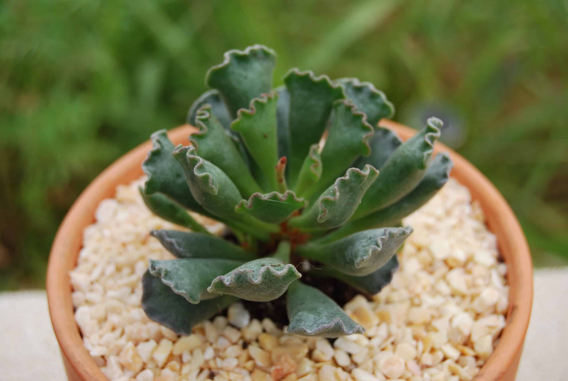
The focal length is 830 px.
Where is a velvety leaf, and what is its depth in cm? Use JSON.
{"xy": [404, 203], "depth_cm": 20.9}
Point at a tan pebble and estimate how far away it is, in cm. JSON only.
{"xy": [290, 351], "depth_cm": 20.8}
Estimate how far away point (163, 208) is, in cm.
20.9
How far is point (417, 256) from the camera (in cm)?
23.7
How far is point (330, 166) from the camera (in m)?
0.210
